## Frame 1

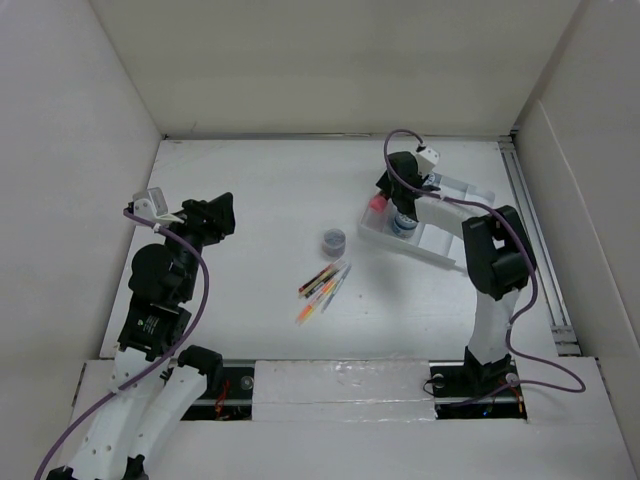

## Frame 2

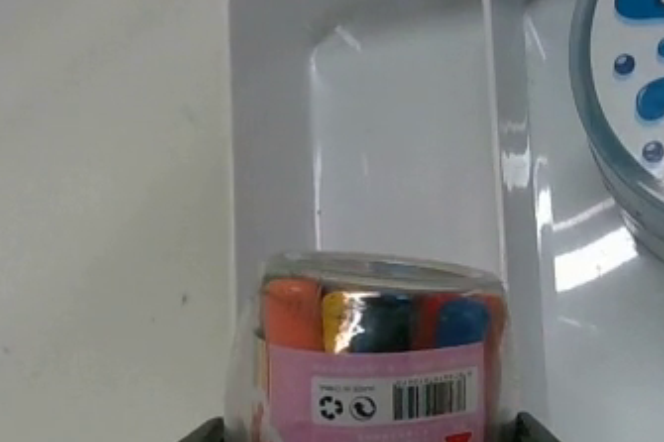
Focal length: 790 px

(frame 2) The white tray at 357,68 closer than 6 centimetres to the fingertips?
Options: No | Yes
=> No
